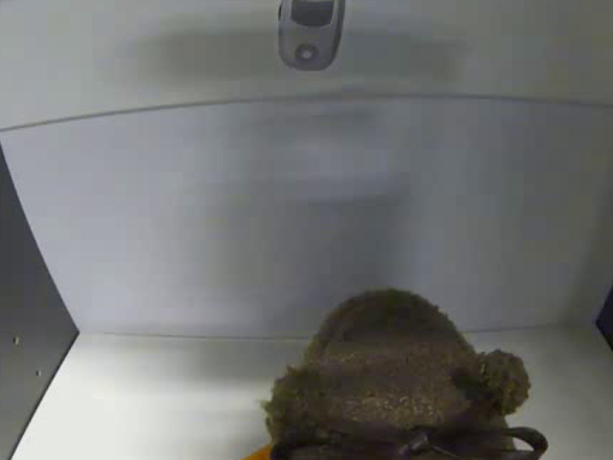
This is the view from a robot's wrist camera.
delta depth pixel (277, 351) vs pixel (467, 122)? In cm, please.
6.8
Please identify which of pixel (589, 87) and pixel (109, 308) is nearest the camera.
pixel (589, 87)
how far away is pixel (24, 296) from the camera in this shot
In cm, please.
22.5
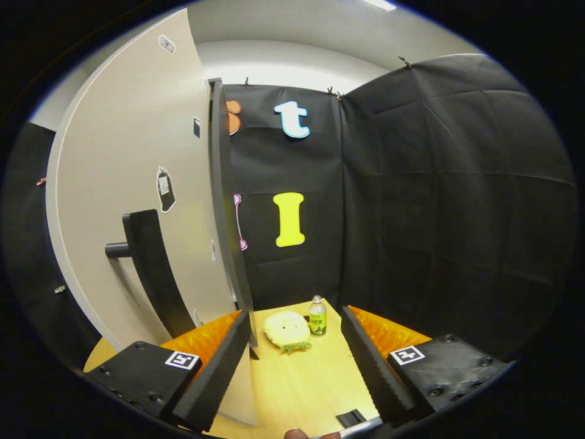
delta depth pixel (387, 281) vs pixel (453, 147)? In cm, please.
34.9
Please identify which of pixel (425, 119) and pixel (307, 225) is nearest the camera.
pixel (425, 119)
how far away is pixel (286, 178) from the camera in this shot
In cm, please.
96.3
